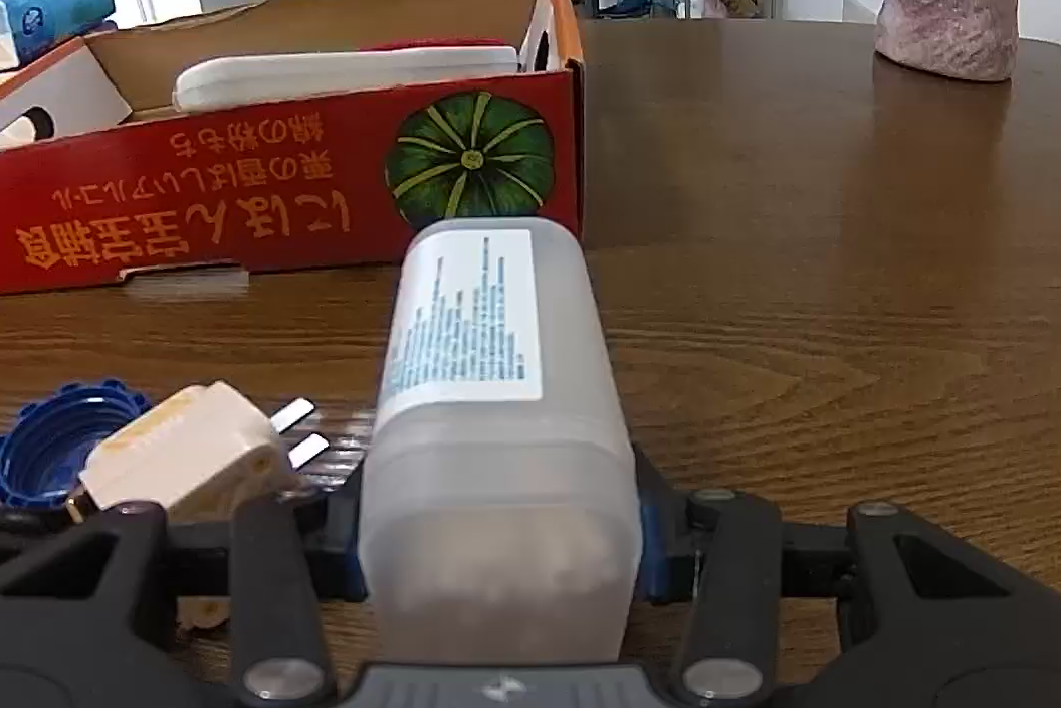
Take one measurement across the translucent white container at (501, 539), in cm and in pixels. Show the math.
Real span: about 3.6 cm
Edge pixels: (373, 441), (629, 441)
Span in pixels = 629 - 373 = 256 px
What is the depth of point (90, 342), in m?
0.26
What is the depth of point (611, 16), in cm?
263.0
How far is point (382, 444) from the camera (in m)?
0.10
